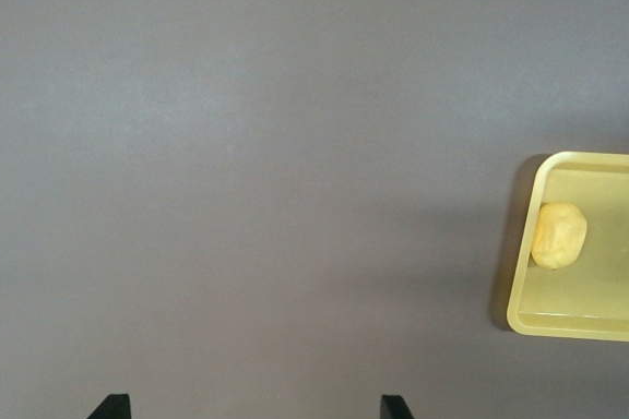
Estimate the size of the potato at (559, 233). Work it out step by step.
True size ≈ 9.0 cm
Opposite edges: (552, 268), (567, 203)
Apparent size = √((567 - 552)² + (268 - 203)²) = 67 px
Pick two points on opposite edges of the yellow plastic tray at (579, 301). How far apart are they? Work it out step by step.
True size ≈ 27.0 cm
Opposite edges: (568, 152), (568, 336)
Apparent size = 336 - 152 = 184 px
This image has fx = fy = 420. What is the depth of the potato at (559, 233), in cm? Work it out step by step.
Distance = focal length · true size / apparent size = 420 · 9.0 / 67 = 56.4 cm
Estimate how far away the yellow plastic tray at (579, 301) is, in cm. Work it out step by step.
Distance = focal length · true size / apparent size = 420 · 27.0 / 184 = 61.6 cm
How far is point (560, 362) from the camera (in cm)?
65.6
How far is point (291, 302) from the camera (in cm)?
65.0
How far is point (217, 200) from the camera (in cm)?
61.6
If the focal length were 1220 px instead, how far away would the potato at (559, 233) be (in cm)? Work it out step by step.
Distance = focal length · true size / apparent size = 1220 · 9.0 / 67 = 163.9 cm
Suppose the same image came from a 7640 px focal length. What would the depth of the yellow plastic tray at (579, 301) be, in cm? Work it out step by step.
Distance = focal length · true size / apparent size = 7640 · 27.0 / 184 = 1121.1 cm
